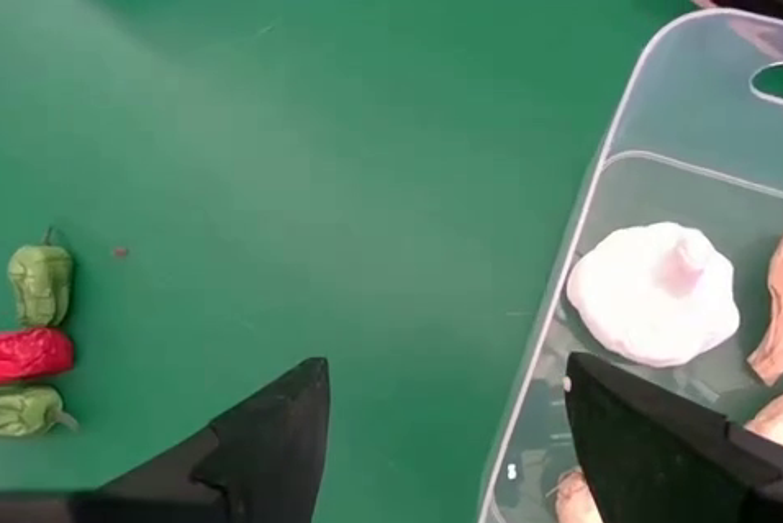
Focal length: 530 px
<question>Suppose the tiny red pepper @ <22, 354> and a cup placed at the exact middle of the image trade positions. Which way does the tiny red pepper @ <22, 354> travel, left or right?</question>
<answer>right</answer>
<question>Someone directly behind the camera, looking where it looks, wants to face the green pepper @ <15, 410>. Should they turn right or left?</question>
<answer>left</answer>
